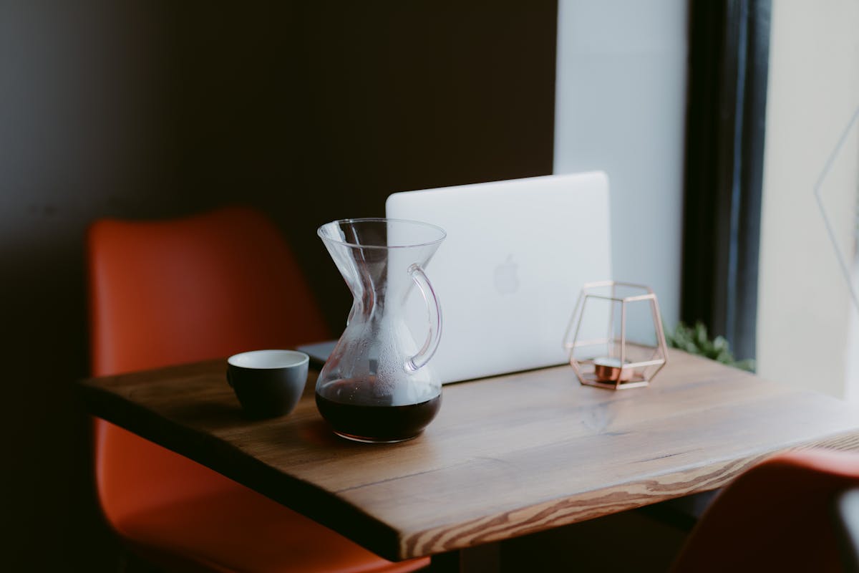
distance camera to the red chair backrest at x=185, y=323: 2.055 metres
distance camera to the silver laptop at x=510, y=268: 1.633 metres
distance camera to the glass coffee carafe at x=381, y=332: 1.461 metres
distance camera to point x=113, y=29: 2.239 metres
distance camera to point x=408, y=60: 2.211 metres
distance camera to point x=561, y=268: 1.676 metres
